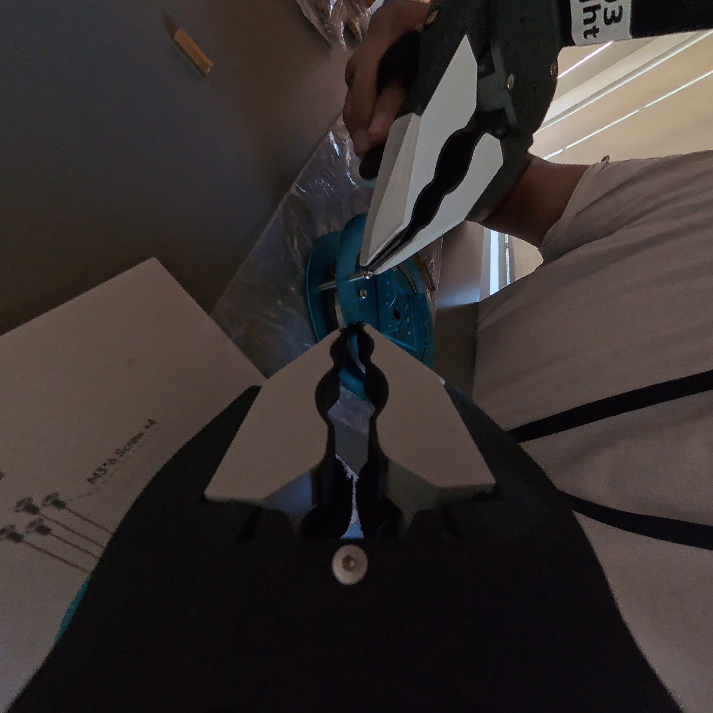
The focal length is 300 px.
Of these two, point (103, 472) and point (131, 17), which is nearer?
point (103, 472)

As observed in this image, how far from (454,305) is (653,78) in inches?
216.48

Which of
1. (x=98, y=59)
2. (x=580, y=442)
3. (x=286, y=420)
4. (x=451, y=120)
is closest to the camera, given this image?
(x=286, y=420)

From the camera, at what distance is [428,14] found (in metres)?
0.13

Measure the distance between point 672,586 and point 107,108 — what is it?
1.261 ft

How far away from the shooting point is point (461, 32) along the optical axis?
124 mm

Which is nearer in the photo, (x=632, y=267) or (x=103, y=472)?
(x=103, y=472)

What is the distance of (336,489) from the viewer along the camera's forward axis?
5.88 inches

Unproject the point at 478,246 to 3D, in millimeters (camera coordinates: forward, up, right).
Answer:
(525, 194, 214)

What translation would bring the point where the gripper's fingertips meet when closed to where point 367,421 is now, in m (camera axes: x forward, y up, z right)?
(0.030, -0.054, 0.006)

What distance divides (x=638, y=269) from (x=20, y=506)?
0.43m

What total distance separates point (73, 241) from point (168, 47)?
4.15 inches

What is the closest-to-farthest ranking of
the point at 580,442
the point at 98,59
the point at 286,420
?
1. the point at 286,420
2. the point at 98,59
3. the point at 580,442

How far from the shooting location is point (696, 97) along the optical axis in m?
2.73

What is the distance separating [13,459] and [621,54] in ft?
22.92

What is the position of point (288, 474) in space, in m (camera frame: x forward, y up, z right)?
(0.068, -0.027, -0.015)

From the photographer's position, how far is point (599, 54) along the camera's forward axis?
425.0 cm

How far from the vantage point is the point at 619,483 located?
0.23m

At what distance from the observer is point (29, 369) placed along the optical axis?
0.256 ft

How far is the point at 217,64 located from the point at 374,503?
23.6 cm

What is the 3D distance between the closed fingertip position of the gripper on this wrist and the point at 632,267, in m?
0.31

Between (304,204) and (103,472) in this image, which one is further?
(304,204)

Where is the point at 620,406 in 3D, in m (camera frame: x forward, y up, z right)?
(0.243, -0.041, 0.215)

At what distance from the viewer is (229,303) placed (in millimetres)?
127

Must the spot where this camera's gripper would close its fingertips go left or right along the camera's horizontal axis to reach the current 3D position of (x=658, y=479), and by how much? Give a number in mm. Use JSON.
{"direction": "right", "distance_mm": 217}

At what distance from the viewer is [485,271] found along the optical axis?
2.77 m

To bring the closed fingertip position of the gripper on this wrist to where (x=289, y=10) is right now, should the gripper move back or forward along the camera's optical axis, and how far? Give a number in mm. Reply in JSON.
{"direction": "forward", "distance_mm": 56}
